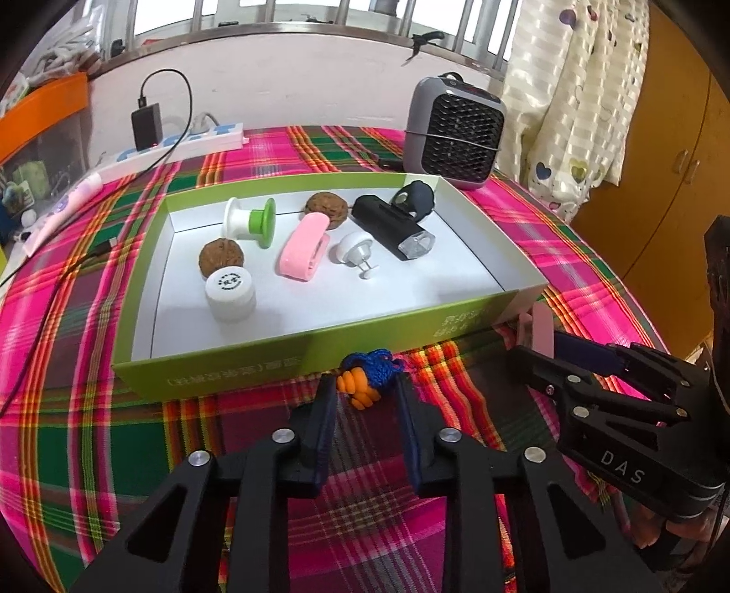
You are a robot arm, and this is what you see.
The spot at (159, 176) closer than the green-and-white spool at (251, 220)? no
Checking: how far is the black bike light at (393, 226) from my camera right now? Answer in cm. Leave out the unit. 19.0
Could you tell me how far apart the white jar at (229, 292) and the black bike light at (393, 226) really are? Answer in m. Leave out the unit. 0.117
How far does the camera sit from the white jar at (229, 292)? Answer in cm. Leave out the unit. 12.9
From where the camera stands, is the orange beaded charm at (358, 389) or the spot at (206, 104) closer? orange beaded charm at (358, 389)
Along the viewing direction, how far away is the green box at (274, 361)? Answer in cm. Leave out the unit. 10.7
